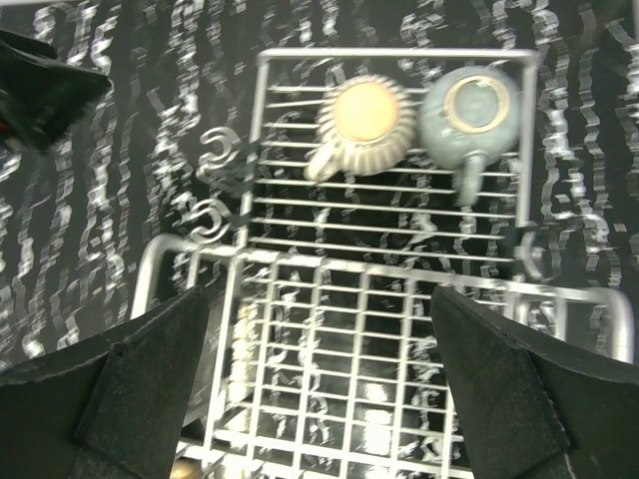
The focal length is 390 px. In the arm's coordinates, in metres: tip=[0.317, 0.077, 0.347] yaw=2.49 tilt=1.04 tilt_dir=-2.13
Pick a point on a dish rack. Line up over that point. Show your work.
Dish rack: at (329, 388)
Spot straight below the gripper: (367, 303)
Error right in the picture: about -0.048 m
Error up in the picture: about -0.101 m
Picture right, in the arm's axes = (cos(yaw), sin(yaw)) = (cos(2.49), sin(2.49)) = (-0.795, 0.606)
Picture up, in the arm's axes = (-sin(yaw), cos(yaw)) = (-0.606, -0.795)
Move = error right * picture right + error up * picture up = -0.048 * (-0.795, 0.606) + (-0.101) * (-0.606, -0.795) = (0.099, 0.051) m
New position = tip + move = (0.317, 0.077) + (0.099, 0.051) = (0.416, 0.128) m
Distance to move = sqrt(0.099^2 + 0.051^2) = 0.111 m
Lined up to begin with (within 0.02 m)? 0.111 >= 0.02, so no
